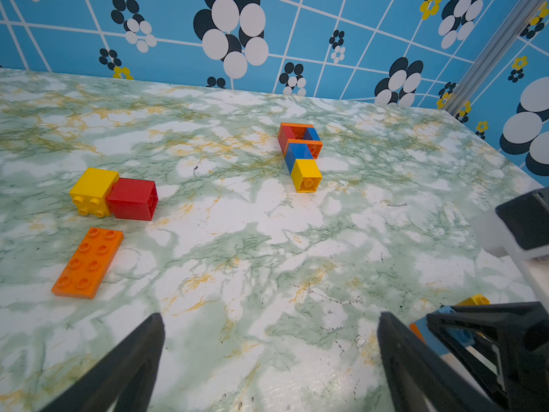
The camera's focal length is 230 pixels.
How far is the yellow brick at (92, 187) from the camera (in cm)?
25.0
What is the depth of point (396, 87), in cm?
71.0
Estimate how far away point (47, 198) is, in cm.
26.9
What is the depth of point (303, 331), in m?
0.23
